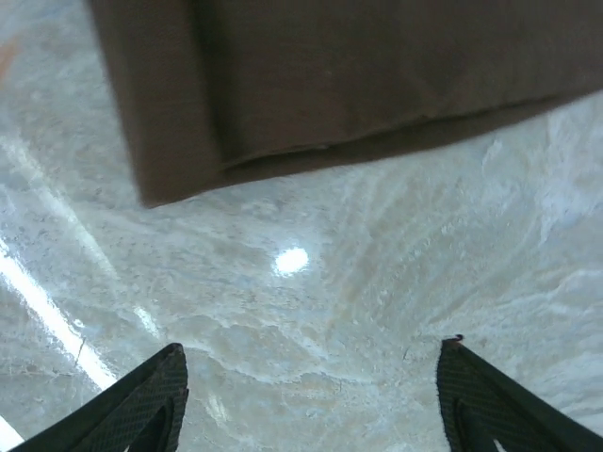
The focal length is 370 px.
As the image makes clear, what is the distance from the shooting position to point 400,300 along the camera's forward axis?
0.243 meters

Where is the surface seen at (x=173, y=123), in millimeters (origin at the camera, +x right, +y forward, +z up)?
(-63, 176, 49)

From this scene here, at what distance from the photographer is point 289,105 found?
0.646 feet

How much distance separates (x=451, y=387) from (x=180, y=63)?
0.564 feet

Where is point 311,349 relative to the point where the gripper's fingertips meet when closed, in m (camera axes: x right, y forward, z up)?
(0.002, 0.132, -0.040)

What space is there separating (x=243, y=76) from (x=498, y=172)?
185 mm

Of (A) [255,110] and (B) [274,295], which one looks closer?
(A) [255,110]

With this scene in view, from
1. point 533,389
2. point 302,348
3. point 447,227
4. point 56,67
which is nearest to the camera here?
point 56,67

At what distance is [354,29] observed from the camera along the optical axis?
0.674ft

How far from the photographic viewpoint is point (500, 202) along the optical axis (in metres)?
0.261

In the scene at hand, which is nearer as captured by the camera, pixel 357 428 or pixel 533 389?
pixel 357 428

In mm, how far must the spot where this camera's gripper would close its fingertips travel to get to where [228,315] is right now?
125

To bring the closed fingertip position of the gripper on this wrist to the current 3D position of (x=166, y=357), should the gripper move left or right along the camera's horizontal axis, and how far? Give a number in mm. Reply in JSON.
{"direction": "left", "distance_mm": 33}

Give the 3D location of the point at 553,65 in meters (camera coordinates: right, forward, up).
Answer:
(0.163, 0.240, 0.106)

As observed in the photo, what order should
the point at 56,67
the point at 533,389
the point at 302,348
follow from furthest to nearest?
the point at 533,389 > the point at 302,348 > the point at 56,67

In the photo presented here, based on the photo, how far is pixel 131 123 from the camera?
7.07 inches

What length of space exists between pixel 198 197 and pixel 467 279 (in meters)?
0.188

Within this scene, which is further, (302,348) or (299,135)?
(302,348)

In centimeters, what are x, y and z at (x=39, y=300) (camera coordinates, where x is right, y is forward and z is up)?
(-13.2, 18.2, -3.7)

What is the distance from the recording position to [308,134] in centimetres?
20.1

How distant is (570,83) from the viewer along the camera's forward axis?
0.816 feet

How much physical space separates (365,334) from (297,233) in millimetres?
81

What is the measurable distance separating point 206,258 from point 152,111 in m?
0.080

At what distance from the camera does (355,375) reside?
237 mm

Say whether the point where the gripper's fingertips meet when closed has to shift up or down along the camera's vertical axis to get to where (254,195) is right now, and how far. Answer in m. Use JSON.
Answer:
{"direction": "up", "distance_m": 0.053}

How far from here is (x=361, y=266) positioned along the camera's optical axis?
0.232 meters

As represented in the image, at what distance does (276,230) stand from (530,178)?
19.2 cm
